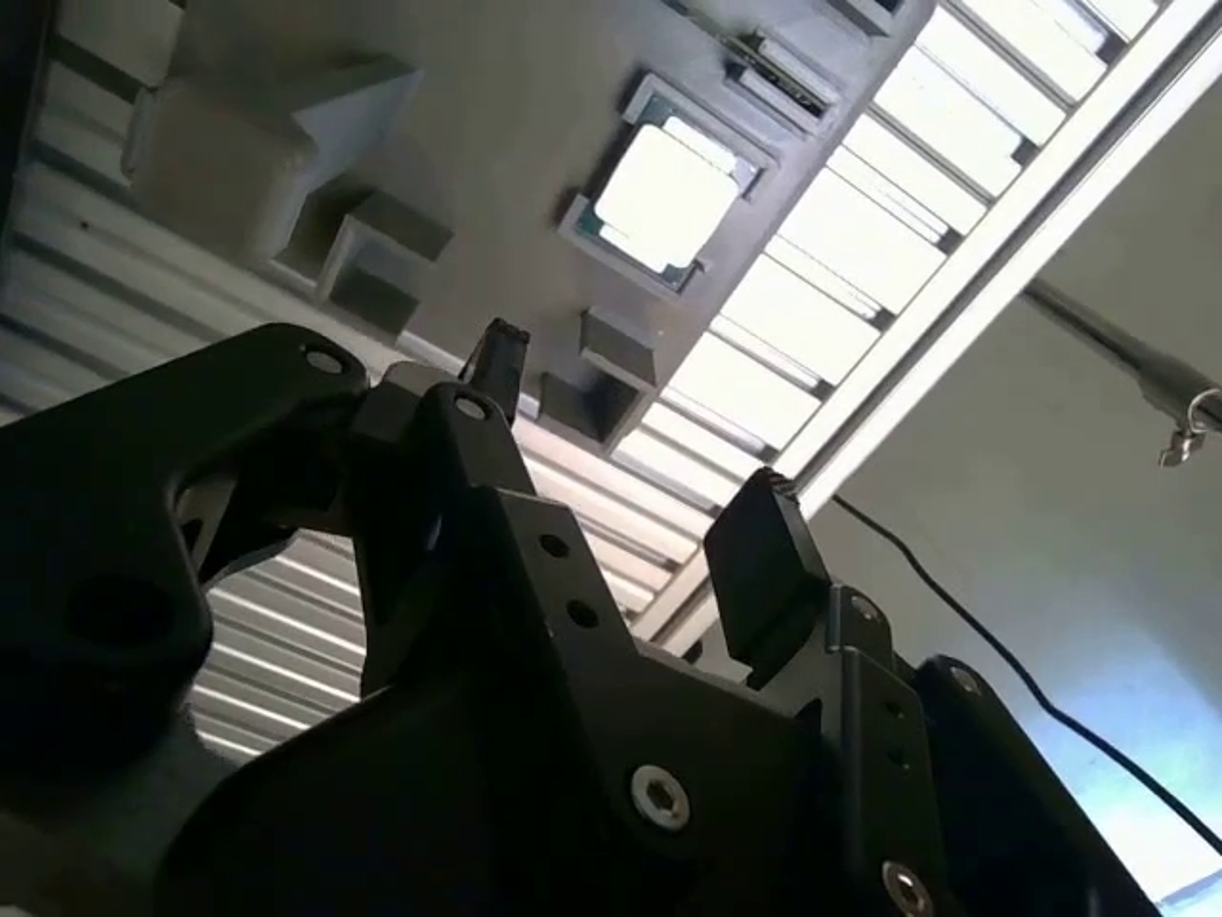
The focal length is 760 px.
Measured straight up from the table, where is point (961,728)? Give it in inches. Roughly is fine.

approx. 9 inches

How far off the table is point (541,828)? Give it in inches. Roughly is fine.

approx. 10 inches

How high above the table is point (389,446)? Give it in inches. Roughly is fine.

approx. 9 inches

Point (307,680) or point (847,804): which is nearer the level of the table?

point (307,680)

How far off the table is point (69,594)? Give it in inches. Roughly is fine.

approx. 10 inches

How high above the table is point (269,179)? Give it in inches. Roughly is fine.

approx. 6 inches

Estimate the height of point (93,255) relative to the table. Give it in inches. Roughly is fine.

approx. 0 inches

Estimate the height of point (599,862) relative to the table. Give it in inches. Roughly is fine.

approx. 11 inches

